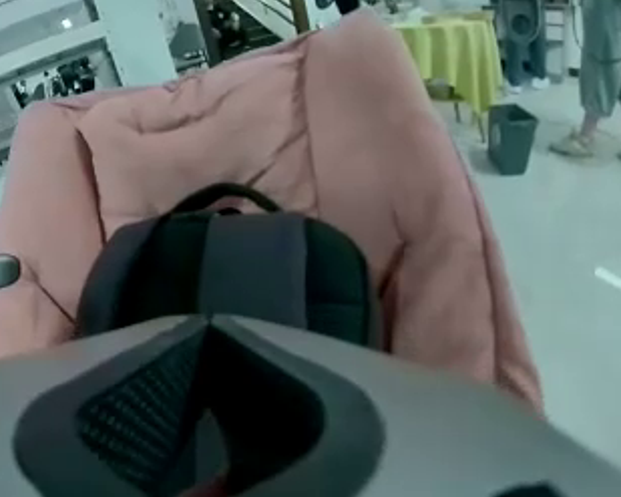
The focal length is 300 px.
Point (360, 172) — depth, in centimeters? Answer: About 35.0 cm from the camera.
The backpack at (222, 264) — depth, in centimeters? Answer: About 21.9 cm from the camera.
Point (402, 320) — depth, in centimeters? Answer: About 30.1 cm from the camera.
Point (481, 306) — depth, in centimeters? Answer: About 27.0 cm from the camera.
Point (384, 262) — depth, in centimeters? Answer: About 34.8 cm from the camera.
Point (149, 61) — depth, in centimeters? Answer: About 98.7 cm from the camera.
